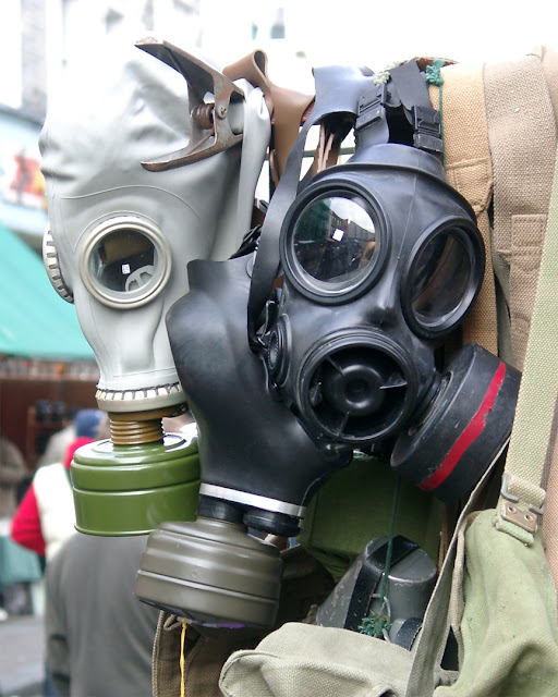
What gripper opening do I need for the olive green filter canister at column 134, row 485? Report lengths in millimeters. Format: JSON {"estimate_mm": 108}
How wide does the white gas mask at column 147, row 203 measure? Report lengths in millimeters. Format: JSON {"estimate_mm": 168}
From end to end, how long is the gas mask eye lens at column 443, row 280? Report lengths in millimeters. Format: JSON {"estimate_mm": 82}
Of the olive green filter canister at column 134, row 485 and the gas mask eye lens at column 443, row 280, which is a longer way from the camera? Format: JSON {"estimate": "olive green filter canister"}
